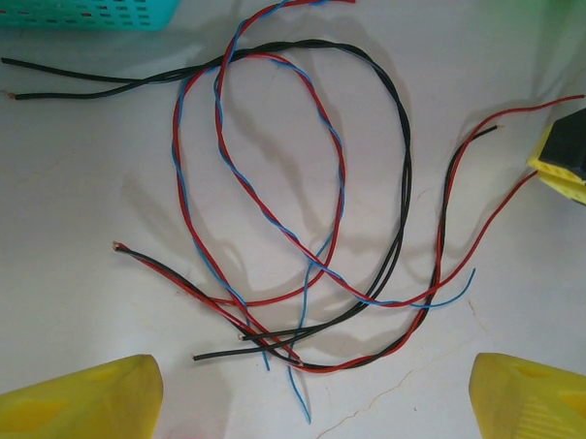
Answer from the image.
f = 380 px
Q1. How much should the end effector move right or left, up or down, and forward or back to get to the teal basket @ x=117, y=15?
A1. left: 4.6 inches, up: 3.6 inches, forward: 7.5 inches

